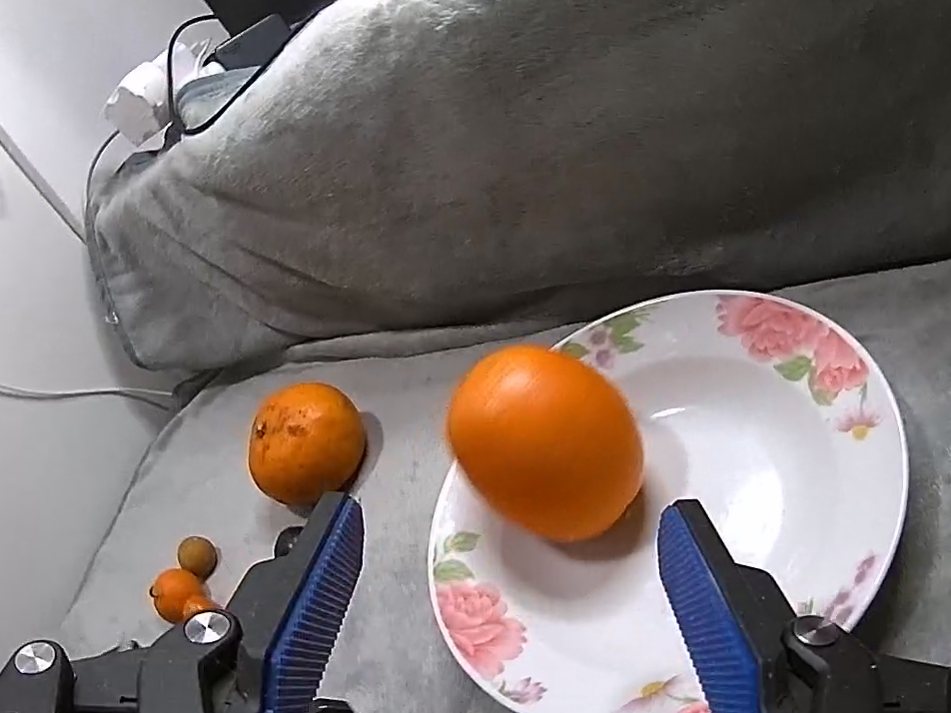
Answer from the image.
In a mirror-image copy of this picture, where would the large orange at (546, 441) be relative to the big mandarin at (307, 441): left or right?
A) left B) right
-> A
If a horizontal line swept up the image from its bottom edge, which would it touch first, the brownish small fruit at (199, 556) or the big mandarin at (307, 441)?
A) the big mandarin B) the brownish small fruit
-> B
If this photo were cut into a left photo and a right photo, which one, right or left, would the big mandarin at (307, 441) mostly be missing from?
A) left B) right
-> B
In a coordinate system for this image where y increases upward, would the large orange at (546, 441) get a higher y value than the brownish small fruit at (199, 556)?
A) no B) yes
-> B
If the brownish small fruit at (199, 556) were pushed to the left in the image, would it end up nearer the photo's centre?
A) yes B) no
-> B
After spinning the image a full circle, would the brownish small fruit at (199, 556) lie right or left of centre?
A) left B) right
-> A
